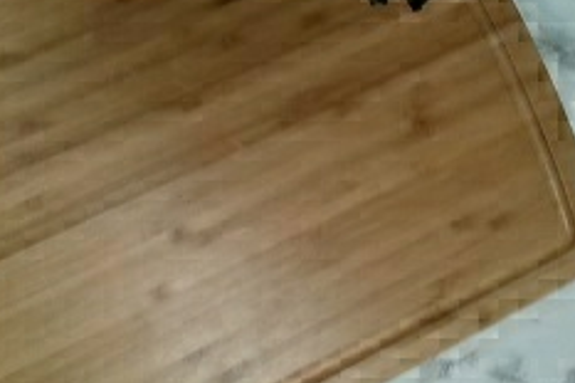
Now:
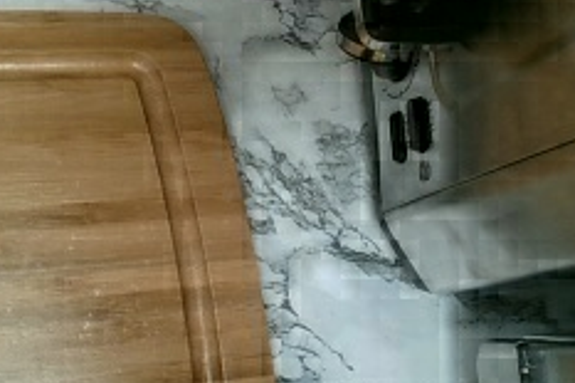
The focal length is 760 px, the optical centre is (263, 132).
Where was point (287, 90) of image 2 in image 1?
out of view
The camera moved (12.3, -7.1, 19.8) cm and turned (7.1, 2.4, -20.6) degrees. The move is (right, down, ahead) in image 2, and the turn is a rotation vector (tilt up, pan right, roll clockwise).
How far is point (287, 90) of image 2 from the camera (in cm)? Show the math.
Match in image 1: out of view, so can't triangulate
Depth by eye ≈ 28.7 cm
